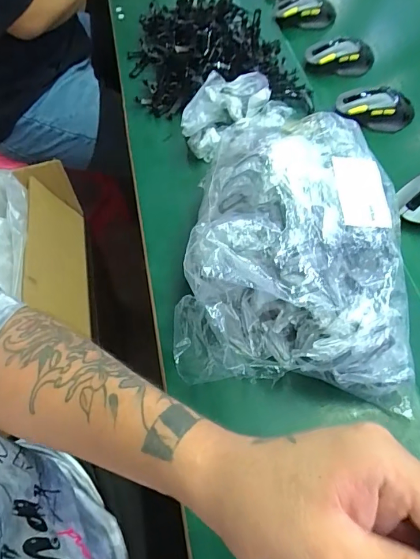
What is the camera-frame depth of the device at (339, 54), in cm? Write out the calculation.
Opposite edges: (304, 57), (374, 57)
Physical size across the line of sight: about 11.1 cm
Size in the image = 374 - 304 = 70 px
Focal length: about 410 px
Depth = focal length * physical size / size in the image = 410 * 11.1 / 70 = 65.0 cm
